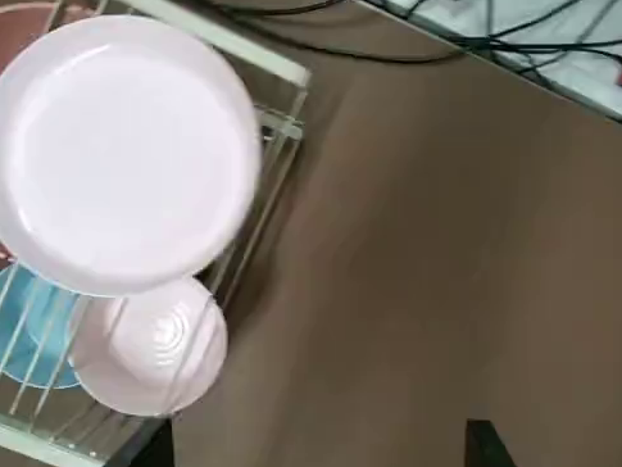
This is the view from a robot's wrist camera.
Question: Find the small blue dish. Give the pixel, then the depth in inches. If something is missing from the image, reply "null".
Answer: x=22, y=323, 17.1 inches

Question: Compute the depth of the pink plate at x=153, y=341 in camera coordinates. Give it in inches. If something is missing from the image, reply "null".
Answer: 16.5 inches

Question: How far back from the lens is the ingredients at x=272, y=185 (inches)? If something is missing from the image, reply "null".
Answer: null

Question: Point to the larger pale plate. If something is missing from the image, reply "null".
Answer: x=116, y=158

